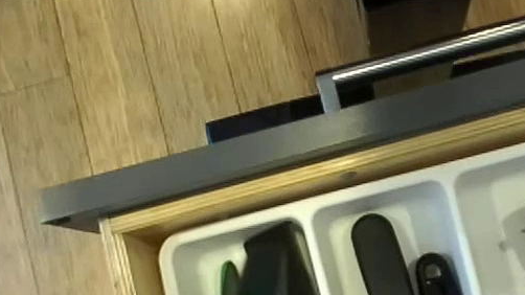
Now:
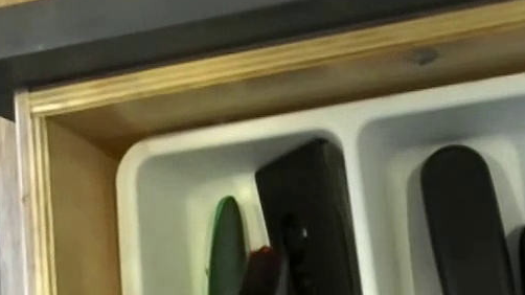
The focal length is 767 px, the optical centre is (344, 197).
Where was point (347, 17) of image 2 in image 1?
[303, 160]
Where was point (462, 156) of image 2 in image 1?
[375, 221]
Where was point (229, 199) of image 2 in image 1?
[229, 262]
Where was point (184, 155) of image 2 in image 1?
[201, 240]
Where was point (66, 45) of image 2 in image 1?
[140, 195]
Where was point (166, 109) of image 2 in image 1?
[192, 217]
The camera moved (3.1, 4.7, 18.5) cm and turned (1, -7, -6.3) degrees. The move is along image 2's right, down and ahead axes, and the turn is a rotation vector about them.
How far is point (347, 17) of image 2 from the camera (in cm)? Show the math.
Match in image 1: (303, 160)
Lens distortion: small
With the camera's turn undone = (303, 160) rotated by (-1, 7, 6.3) degrees = (400, 174)
Disparity in y = 174 - 17 = 157 px
Pixels from centre = 174 - 197 = -23 px
Depth = (focal length * move down - pixels from centre * move ahead) / disparity = (767 * 4.7 - (-23) * 18.5) / 157 = (3604.9 - (-425.5)) / 157 = 4030.4 / 157 = 25.7 cm
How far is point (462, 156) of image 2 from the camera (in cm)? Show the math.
Match in image 1: (375, 221)
Lens distortion: small
With the camera's turn undone = (375, 221) rotated by (-1, 7, 6.3) degrees = (466, 243)
Disparity in y = 243 - 156 = 87 px
Pixels from centre = 243 - 197 = 46 px
Depth = (focal length * move down - pixels from centre * move ahead) / disparity = (767 * 4.7 - 46 * 18.5) / 87 = (3604.9 - 851) / 87 = 2753.9 / 87 = 31.7 cm
